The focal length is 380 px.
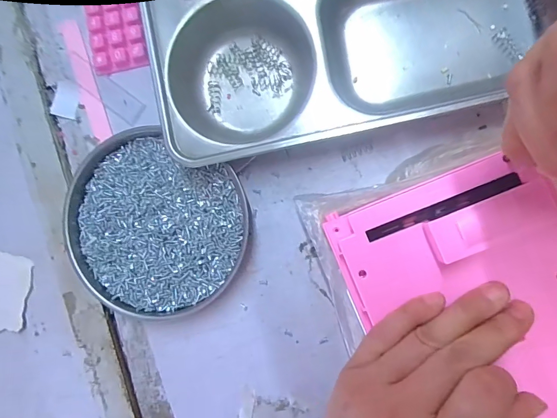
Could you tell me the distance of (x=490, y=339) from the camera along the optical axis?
191 millimetres

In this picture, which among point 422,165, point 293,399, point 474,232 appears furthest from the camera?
point 293,399

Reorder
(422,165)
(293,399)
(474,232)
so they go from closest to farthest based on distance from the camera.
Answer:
(474,232), (422,165), (293,399)

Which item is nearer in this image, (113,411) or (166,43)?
(166,43)

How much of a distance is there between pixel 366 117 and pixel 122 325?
9.59 inches

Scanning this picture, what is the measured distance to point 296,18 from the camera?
24.8 centimetres

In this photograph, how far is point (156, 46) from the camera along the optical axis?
0.262 meters

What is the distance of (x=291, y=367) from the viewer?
28.6 cm

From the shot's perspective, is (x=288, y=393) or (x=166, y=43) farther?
(x=288, y=393)

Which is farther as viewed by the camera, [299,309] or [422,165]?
[299,309]

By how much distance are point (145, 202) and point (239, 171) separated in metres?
0.076

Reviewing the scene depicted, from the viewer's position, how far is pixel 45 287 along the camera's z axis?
308mm

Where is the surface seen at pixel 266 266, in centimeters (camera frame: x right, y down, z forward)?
(-0.9, 4.4, 28.9)

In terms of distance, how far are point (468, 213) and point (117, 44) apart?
0.901ft

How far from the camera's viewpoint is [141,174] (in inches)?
11.41

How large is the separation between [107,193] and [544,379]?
0.990 feet

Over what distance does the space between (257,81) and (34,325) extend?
26.3 cm

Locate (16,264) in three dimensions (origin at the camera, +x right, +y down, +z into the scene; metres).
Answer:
(-0.215, 0.045, 0.315)

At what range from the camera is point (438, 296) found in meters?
0.210

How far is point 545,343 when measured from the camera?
8.09 inches

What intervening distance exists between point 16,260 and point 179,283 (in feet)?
0.474

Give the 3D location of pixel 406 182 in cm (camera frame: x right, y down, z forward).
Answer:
(8.2, -1.7, 24.6)

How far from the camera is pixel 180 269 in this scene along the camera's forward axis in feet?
0.941
